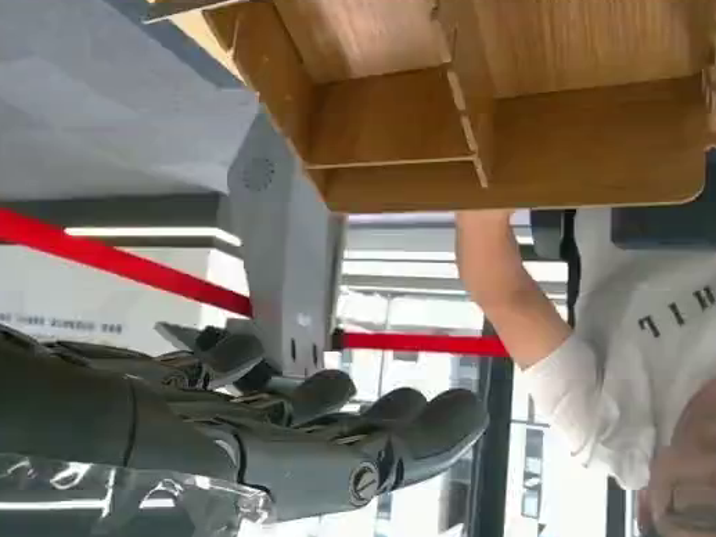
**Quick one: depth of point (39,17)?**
I'd say 1.810 meters.

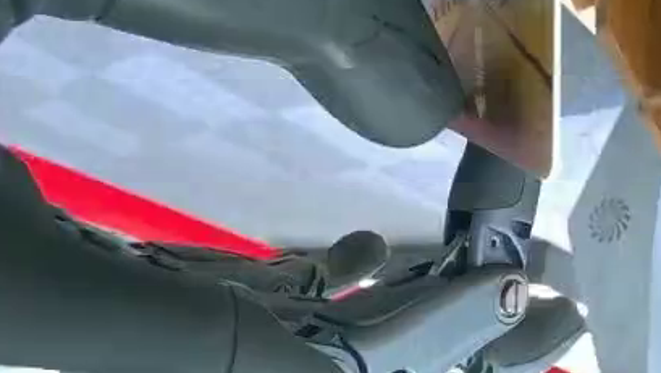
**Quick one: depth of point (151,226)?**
I'd say 0.797 meters.

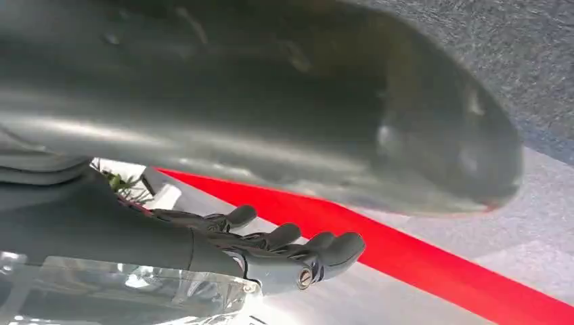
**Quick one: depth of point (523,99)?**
I'd say 1.001 meters.

